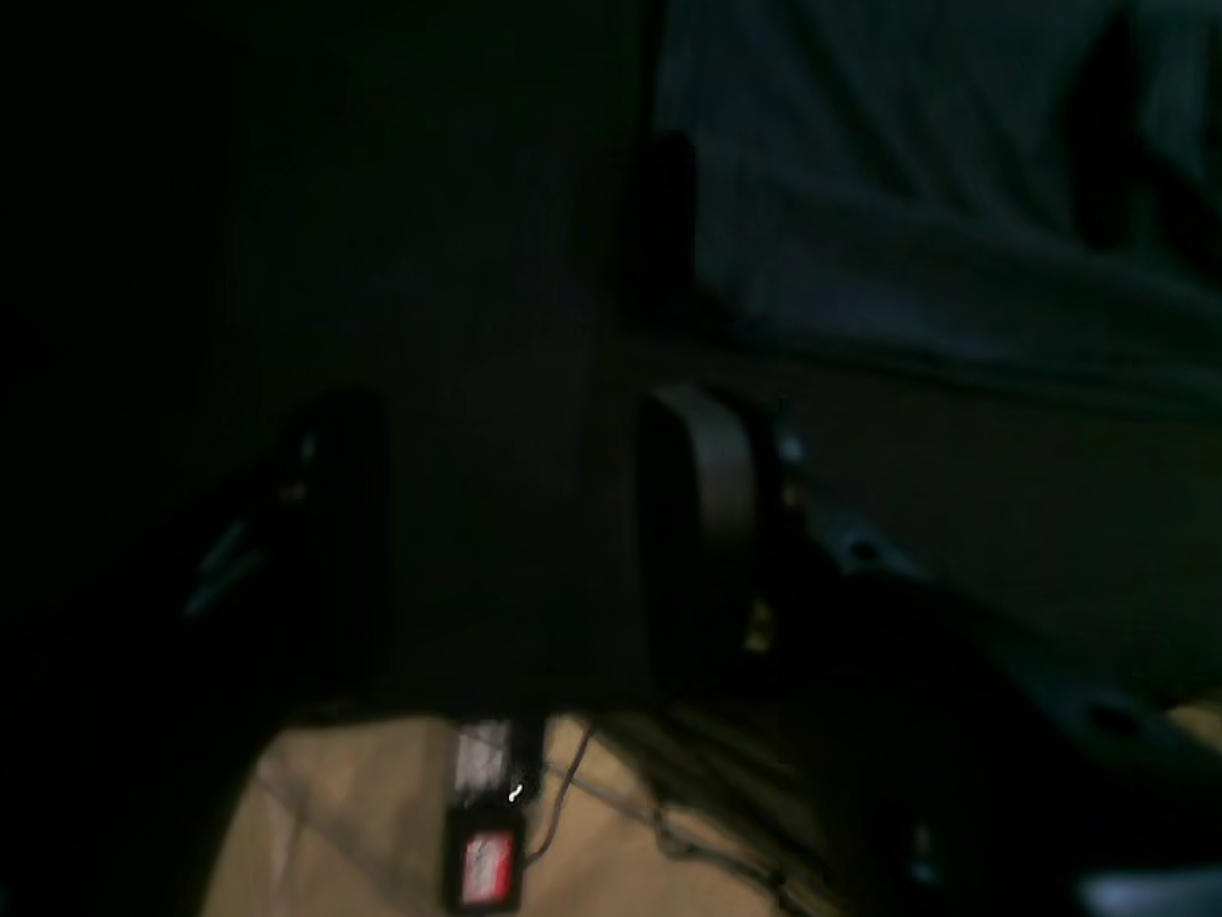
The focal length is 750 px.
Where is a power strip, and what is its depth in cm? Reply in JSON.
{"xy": [487, 851], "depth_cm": 87.9}
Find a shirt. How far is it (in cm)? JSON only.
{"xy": [1013, 178], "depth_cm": 26.2}
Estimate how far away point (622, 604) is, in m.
0.204
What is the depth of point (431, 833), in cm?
91.9
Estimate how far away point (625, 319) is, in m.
0.203
